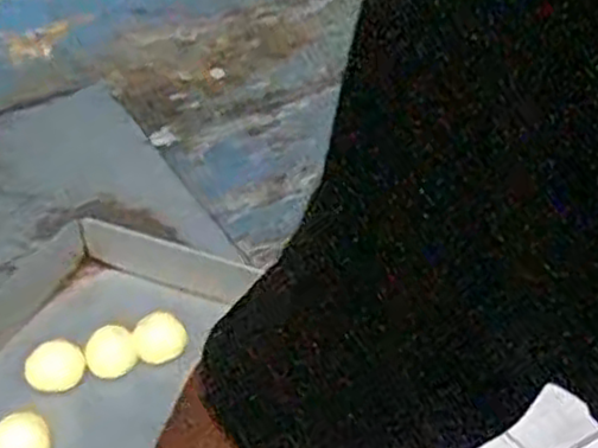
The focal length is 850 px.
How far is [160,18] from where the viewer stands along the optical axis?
4.480 feet

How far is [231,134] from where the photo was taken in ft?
5.16

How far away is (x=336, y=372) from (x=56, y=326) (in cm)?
48.0

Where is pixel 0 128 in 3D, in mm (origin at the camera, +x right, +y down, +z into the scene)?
(-445, -142, 1256)

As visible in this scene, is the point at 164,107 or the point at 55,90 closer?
the point at 55,90

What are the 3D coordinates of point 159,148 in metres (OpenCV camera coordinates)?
(-0.244, -0.132, 1.476)

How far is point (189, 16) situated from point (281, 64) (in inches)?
9.19

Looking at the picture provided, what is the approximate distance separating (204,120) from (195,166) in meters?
0.09

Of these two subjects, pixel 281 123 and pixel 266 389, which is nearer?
pixel 266 389

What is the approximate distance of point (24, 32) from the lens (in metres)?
1.25

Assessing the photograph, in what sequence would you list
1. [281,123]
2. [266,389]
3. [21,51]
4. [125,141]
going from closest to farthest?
1. [266,389]
2. [21,51]
3. [125,141]
4. [281,123]

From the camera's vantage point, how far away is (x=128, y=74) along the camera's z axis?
1372 mm

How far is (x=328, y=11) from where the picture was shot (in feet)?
5.13

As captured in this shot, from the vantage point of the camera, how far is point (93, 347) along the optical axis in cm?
81.3

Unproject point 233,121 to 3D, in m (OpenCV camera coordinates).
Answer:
(-0.122, -0.190, 1.562)

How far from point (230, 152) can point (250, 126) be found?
0.06 m

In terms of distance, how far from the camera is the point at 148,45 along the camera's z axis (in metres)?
1.38

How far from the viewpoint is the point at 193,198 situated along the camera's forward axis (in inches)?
61.86

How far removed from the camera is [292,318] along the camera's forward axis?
1.488 feet

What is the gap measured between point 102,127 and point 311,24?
0.44m

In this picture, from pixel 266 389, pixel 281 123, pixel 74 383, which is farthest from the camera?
pixel 281 123

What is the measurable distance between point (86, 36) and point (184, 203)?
1.235 feet

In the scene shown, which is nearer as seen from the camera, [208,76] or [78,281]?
[78,281]
